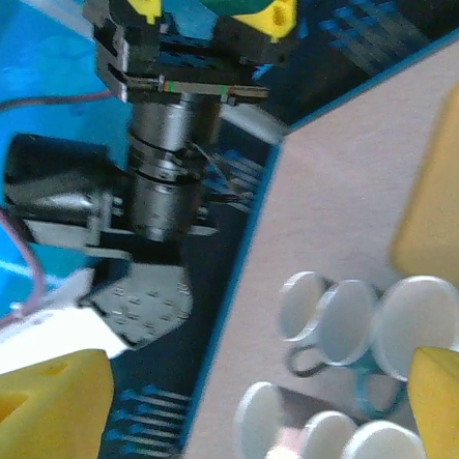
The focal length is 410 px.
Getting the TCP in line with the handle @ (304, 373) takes 54 mm right and 286 mm down.
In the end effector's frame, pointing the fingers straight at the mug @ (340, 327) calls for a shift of 87 mm right and 214 mm down.
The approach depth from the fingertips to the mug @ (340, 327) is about 256 mm.
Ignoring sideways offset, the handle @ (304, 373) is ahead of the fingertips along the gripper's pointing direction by 263 mm.
